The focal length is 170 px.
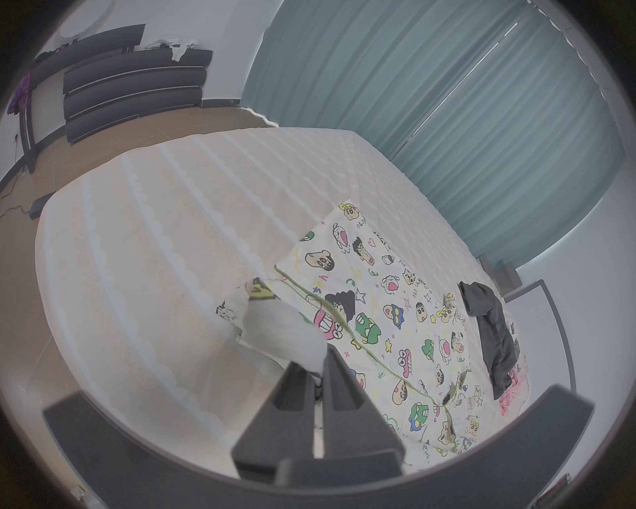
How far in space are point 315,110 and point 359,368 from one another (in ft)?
5.824

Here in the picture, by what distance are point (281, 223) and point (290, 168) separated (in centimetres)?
18.3

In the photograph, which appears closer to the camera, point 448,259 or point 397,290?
point 397,290

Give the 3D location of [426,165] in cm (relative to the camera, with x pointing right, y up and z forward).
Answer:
(85.7, 69.7, 111.4)

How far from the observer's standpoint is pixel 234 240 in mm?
213

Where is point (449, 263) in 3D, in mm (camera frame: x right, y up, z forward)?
(536, -37, 595)

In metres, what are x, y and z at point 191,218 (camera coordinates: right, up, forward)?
(-0.168, 0.049, 0.196)

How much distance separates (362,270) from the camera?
294 mm

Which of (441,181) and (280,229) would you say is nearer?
(280,229)

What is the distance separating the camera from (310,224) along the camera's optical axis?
30.2cm

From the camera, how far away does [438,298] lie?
0.404 metres

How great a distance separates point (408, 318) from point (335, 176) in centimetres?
40.1

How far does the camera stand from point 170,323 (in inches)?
5.05

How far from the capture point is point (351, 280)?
259mm

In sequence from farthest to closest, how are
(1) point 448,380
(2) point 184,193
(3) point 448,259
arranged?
(3) point 448,259, (1) point 448,380, (2) point 184,193

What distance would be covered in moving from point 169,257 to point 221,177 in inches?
6.64

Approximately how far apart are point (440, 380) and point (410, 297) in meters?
0.188

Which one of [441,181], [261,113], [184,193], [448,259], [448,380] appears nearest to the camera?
[184,193]

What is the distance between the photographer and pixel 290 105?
1300 mm

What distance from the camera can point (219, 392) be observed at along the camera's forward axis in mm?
117

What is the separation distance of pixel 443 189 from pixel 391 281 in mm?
1340

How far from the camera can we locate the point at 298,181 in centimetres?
36.1

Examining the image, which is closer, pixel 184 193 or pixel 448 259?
pixel 184 193
